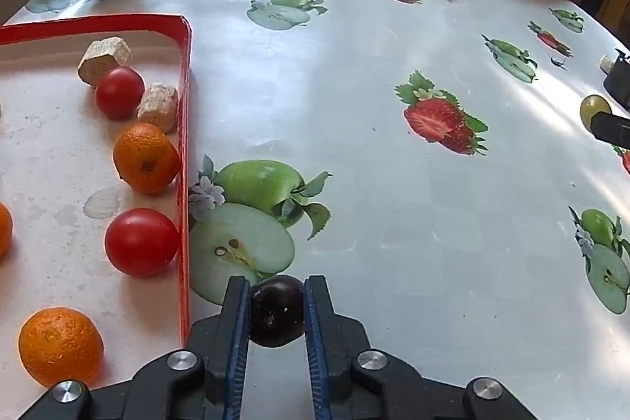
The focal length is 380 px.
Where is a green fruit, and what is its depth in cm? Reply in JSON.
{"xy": [257, 184], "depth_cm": 21.8}
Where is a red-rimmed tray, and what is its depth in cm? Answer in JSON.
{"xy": [45, 161], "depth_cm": 20.2}
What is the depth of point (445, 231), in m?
0.208
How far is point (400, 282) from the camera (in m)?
0.186
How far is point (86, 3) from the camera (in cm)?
36.1
